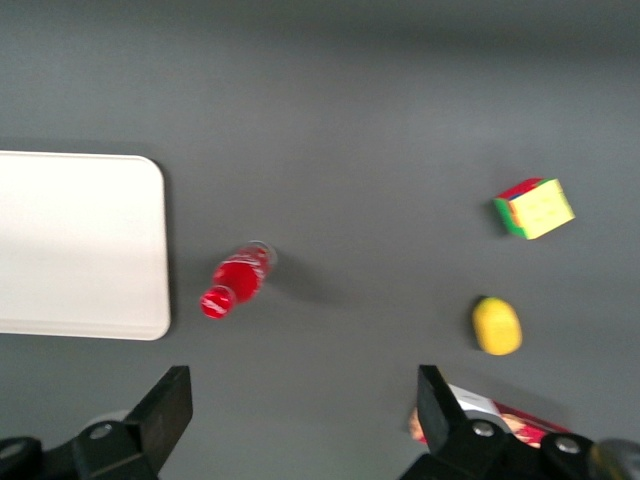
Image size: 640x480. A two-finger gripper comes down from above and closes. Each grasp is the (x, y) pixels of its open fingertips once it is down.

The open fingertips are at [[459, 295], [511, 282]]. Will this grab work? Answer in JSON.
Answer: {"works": false, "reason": "misses"}

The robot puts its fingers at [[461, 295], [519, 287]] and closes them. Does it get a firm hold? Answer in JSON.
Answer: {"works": false, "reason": "misses"}

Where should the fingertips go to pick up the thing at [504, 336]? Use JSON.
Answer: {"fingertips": [[464, 327], [520, 319]]}

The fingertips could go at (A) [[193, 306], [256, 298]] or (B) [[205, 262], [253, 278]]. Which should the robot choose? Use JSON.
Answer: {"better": "A", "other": "misses"}

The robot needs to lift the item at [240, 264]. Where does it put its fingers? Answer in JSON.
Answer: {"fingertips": [[208, 274], [247, 305]]}

